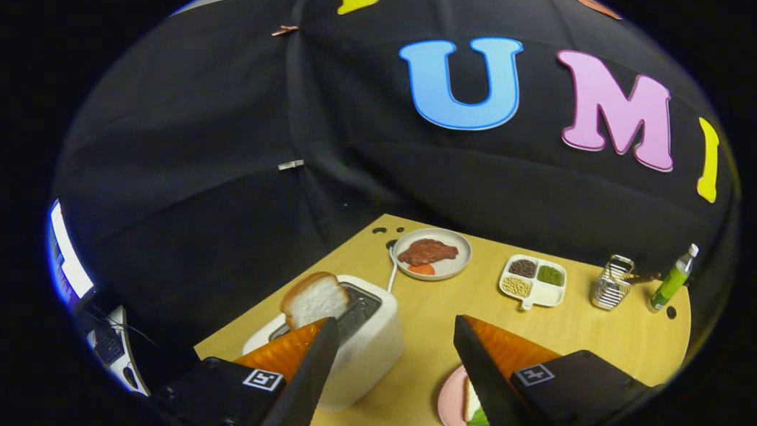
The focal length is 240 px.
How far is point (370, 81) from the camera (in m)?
0.629
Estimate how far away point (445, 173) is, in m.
0.699
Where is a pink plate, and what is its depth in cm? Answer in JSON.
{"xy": [451, 400], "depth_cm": 25.7}
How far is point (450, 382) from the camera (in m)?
0.295
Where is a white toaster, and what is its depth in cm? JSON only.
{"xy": [370, 351], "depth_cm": 25.1}
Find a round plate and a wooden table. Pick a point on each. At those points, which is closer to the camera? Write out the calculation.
Round plate: pixel (457, 264), depth ≈ 58.6 cm
Wooden table: pixel (435, 304), depth ≈ 47.9 cm
Compare the depths: 47.9 < 58.6
Closer to the camera: wooden table
